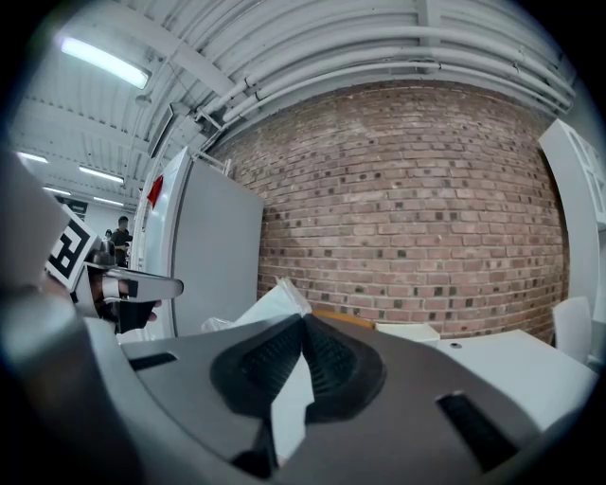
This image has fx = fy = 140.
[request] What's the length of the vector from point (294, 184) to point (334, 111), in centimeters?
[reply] 69.6 cm
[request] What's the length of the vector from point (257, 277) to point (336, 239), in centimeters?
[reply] 53.5 cm
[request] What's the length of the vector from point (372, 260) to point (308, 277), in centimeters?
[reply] 35.4 cm
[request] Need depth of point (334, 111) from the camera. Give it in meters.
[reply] 0.859 m
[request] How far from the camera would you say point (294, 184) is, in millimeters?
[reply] 904 mm
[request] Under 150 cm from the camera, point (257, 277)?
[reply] Yes
